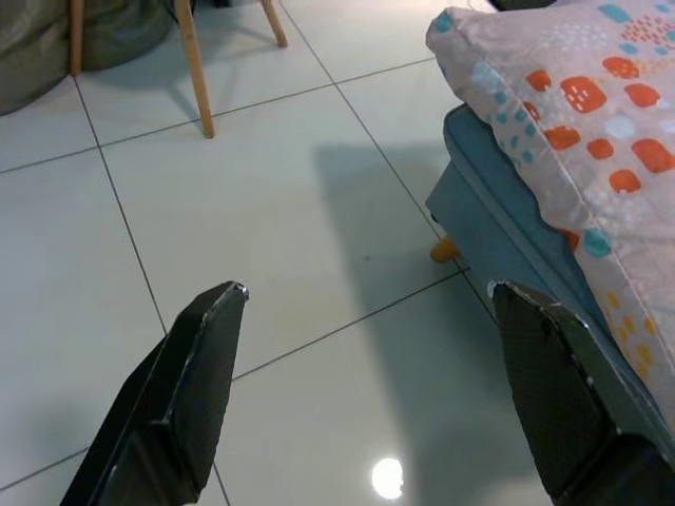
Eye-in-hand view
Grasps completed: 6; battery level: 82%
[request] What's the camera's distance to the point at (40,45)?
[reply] That's 34.2 inches.
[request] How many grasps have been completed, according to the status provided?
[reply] 6 grasps
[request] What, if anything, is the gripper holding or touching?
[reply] The gripper is not holding or touching anything.
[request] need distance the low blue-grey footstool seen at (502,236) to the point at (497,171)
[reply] About 4.0 inches, straight-line.
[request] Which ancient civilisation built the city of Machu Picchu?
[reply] The Inca civilisation built Machu Picchu.
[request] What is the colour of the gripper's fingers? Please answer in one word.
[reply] Black
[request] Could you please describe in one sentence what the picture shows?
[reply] The picture shows two gripper fingers above a pale tiled floor, with a patterned pillow on a low blue-grey upholstered piece of furniture to the right and slender wooden legs near the top left.
